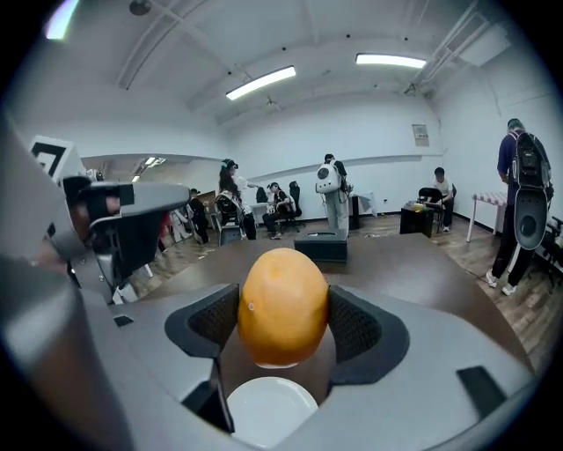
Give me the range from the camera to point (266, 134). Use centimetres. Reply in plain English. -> The camera sees point (266, 134) at a depth of 347 cm.
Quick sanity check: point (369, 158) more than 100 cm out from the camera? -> Yes
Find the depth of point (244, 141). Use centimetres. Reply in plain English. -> Point (244, 141) lies at roughly 373 cm from the camera.
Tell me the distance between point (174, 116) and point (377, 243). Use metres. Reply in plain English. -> A string stretched from point (174, 116) to point (377, 243) would measure 4.04 m.
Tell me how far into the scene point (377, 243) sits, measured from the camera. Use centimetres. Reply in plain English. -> The range from the camera to point (377, 243) is 55 cm.
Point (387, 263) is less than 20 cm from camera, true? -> No
